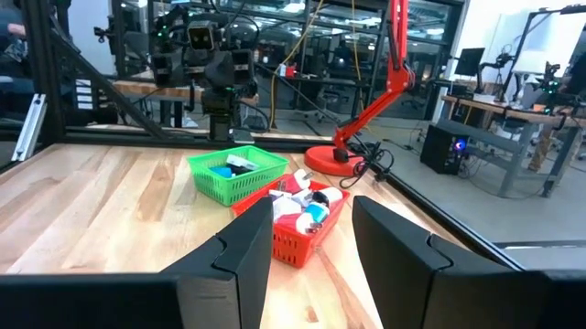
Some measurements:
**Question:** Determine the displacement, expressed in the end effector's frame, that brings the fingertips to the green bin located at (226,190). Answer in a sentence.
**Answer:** Using the gripper's own axes, the move from the fingertips to the green bin located at (226,190) is 116 mm left, 151 mm down and 333 mm forward.

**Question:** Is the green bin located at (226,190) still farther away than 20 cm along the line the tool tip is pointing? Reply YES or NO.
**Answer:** YES

